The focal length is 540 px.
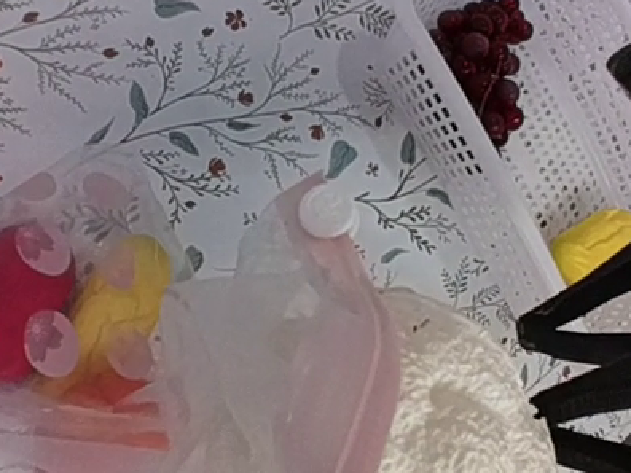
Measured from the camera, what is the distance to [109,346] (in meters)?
0.255

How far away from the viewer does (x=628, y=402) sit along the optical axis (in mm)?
135

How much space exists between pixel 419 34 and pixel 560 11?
0.249m

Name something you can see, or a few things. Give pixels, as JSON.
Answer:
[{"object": "pink zipper", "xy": [344, 387]}]

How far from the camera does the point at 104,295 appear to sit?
265 mm

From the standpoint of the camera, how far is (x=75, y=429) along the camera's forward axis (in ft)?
0.796

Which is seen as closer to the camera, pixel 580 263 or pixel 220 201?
pixel 220 201

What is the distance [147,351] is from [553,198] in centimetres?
37.7

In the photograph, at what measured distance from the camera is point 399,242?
0.395 m

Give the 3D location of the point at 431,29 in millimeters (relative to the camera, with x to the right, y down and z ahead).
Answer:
(91, -163, 401)

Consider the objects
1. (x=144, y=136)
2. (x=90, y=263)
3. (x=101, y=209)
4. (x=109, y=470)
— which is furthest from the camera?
(x=144, y=136)

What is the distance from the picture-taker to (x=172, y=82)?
340 millimetres

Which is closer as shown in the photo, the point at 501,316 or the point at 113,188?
the point at 113,188

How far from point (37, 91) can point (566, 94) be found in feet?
1.541

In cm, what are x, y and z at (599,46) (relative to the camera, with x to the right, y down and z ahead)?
(26.8, -17.8, 44.4)

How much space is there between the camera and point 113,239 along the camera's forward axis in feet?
0.995

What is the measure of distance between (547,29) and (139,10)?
1.231 feet

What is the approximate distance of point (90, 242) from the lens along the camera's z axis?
296mm
